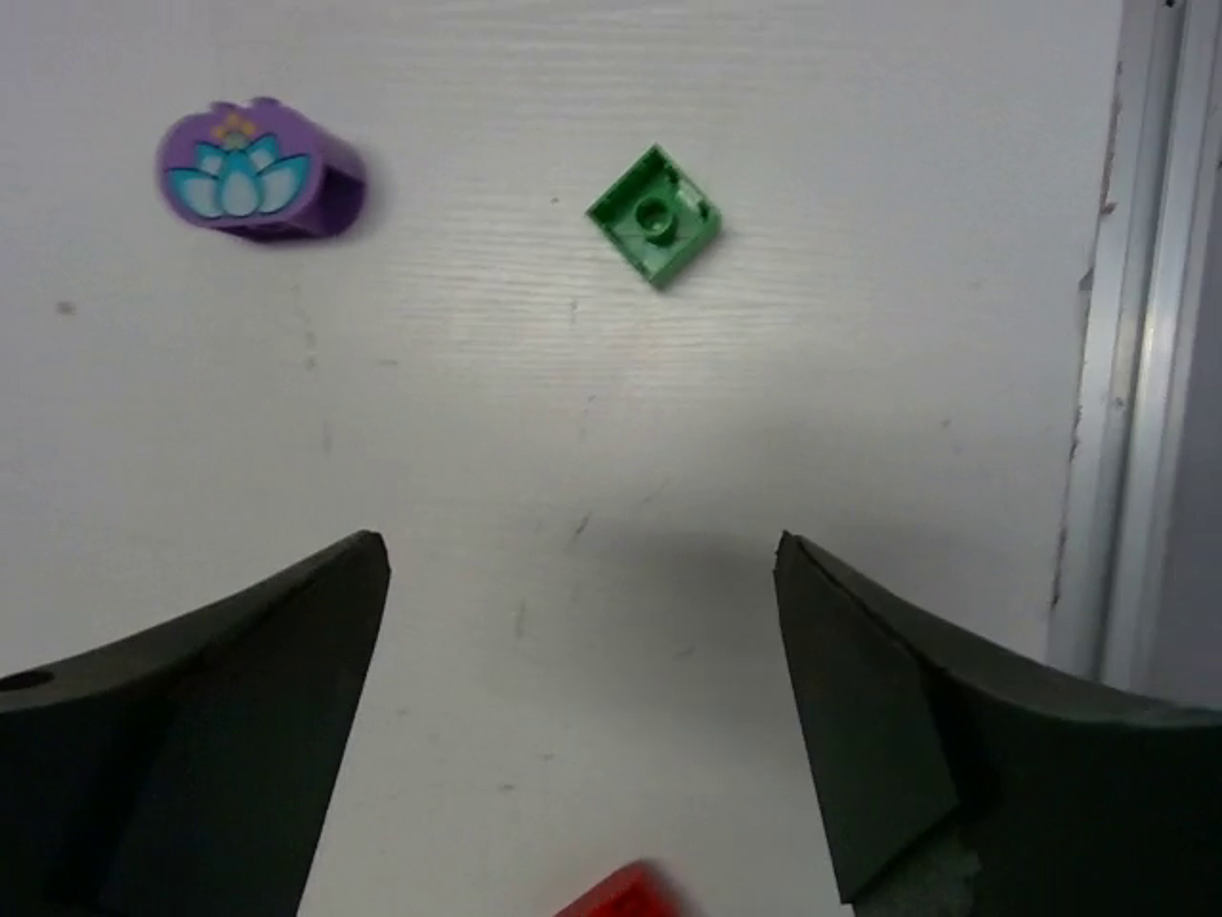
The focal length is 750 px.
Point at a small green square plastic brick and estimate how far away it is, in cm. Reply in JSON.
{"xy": [655, 214], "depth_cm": 25.0}
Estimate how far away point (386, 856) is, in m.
0.311
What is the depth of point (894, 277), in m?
0.252
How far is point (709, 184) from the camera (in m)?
0.259
